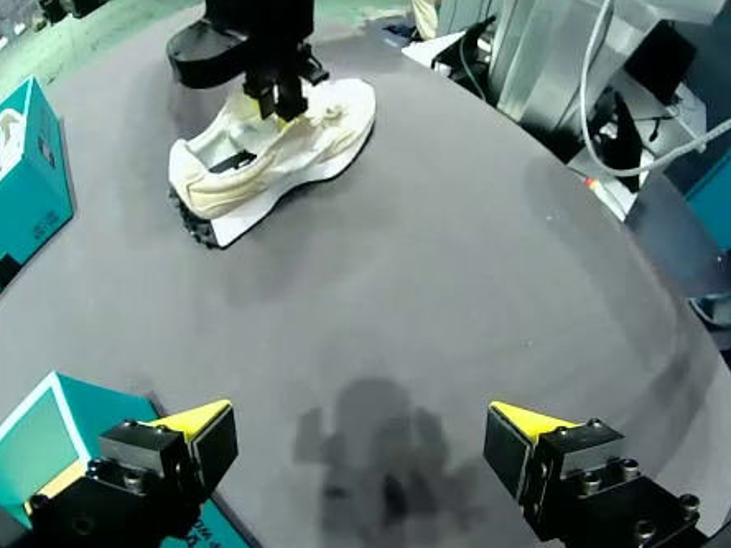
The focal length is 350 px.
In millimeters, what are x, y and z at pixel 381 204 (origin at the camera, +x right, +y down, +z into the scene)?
(18, -80, 399)

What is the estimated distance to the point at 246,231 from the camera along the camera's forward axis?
0.376 metres

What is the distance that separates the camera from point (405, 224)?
38.9 centimetres

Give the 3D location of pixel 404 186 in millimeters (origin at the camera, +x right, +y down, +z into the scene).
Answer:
(46, -106, 413)

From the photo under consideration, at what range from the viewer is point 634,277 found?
37.8cm

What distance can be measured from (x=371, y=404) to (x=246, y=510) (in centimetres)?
16.1

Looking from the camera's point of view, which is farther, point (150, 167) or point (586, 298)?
point (150, 167)

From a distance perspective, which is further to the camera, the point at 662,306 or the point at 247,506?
the point at 662,306

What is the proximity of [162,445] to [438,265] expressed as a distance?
1.097 feet

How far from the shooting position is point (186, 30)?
0.198 m

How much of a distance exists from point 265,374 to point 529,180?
410 mm

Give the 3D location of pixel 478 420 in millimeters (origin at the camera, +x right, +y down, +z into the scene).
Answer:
(107, 140, 301)

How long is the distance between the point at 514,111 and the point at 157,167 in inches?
31.53

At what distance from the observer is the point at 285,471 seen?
0.274 metres

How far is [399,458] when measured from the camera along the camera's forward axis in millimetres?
284

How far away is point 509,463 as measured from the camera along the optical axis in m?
0.088

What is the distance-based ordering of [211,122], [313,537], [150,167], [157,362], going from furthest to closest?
[211,122]
[150,167]
[157,362]
[313,537]

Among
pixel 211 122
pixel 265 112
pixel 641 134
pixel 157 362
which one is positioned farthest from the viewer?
pixel 641 134

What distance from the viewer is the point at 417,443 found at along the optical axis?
29.1 cm

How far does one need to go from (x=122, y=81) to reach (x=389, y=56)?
1.853 ft

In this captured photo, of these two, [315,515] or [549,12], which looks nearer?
[315,515]

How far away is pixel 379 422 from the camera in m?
0.298

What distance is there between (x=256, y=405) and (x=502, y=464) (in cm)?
26.0
